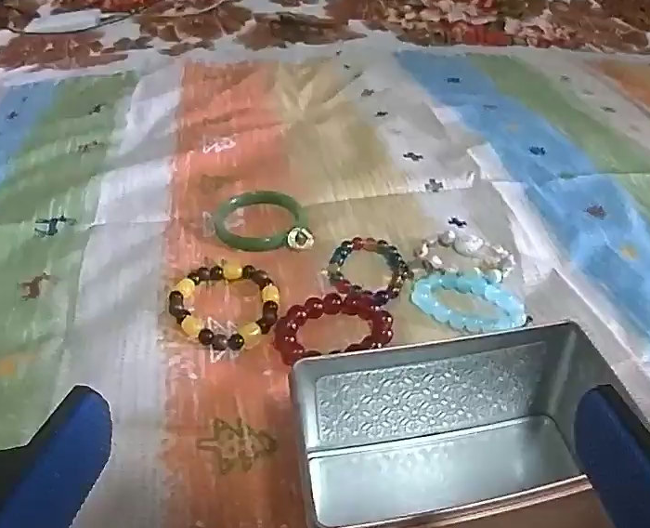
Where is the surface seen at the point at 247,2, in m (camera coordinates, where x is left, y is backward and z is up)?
(0.147, -0.977, 0.483)

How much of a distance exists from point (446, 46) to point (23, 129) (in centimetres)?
65.7

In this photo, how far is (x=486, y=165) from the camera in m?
0.538

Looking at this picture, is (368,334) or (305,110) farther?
(305,110)

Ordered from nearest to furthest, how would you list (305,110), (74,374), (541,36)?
(74,374) → (305,110) → (541,36)

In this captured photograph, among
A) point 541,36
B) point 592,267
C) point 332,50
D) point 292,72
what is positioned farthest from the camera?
point 541,36

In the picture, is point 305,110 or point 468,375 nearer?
point 468,375

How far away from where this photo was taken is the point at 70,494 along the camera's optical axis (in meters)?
0.090

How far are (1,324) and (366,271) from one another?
268mm

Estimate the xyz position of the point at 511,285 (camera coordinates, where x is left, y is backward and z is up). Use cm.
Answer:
(-13.5, -40.0, -1.7)

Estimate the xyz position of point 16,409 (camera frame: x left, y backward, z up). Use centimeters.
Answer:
(18.2, -29.4, -8.7)

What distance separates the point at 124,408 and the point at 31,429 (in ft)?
0.189

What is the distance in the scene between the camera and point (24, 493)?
76 millimetres

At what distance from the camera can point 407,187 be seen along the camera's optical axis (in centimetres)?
50.3

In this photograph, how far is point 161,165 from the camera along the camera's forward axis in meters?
0.539

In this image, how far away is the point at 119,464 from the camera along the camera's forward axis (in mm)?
272

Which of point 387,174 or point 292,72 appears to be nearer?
point 387,174

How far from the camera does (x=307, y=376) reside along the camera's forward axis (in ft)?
0.832

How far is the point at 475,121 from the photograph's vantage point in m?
0.628

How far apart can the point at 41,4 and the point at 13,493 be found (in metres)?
1.168

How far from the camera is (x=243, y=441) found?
295 millimetres

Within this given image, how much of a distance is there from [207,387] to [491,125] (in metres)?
0.454

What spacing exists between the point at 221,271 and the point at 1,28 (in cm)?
86.3
